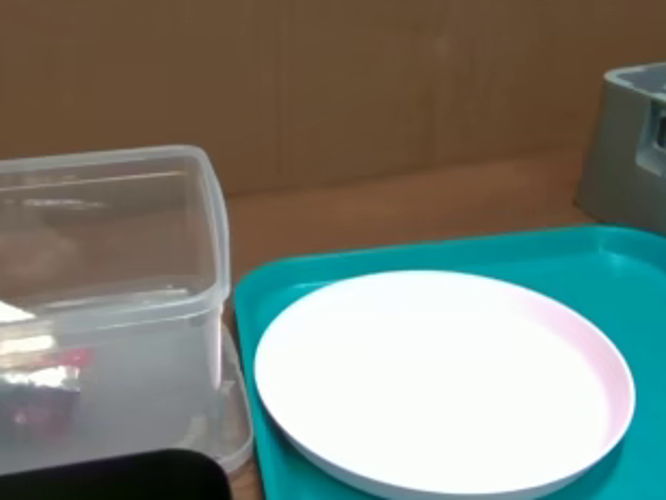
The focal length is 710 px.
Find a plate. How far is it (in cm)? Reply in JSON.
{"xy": [444, 386], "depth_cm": 37.2}
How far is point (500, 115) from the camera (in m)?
0.650
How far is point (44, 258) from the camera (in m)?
0.454
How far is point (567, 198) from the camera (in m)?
0.583
